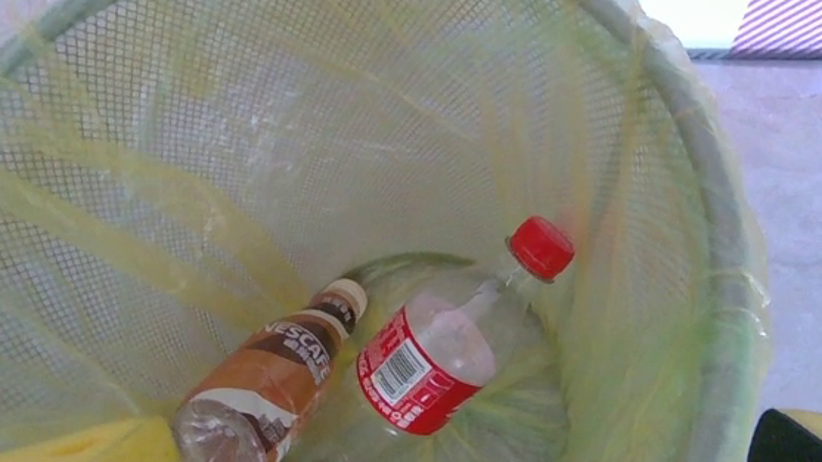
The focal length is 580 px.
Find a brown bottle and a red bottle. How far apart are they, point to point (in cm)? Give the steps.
Brown bottle: pixel (267, 388), depth: about 30.2 cm
Red bottle: pixel (439, 349), depth: about 28.8 cm
Gap in the image plane: about 9.3 cm
Depth gap = 30.2 - 28.8 = 1.4 cm
Straight-line distance = sqrt(gap in the image plane^2 + depth gap^2) = sqrt(9.3^2 + 1.4^2) = 9.4 cm
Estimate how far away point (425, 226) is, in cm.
40.1
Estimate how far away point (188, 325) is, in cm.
31.6
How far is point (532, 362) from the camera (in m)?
0.395
